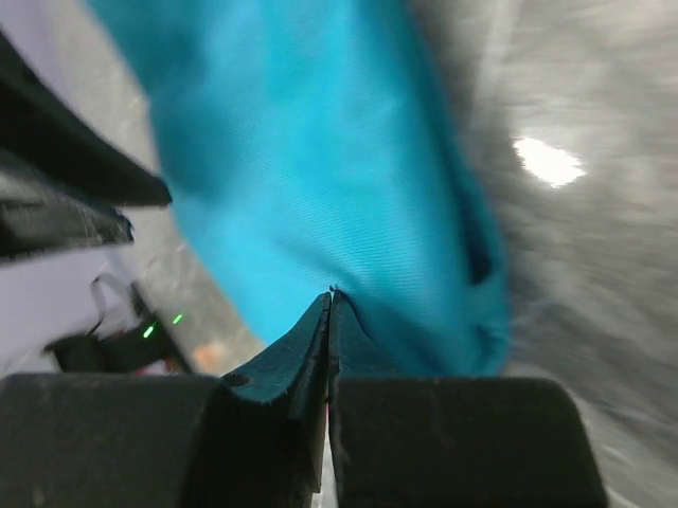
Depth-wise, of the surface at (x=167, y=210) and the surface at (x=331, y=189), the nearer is the surface at (x=331, y=189).
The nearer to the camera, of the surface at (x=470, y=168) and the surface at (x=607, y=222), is the surface at (x=607, y=222).
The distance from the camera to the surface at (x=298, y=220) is 6.8 inches.
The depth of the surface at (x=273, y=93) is 6.3 inches.
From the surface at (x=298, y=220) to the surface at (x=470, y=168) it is 2.9 inches.
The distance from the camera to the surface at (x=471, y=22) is 4.3 inches.
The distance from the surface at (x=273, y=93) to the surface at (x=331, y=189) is 1.8 inches.
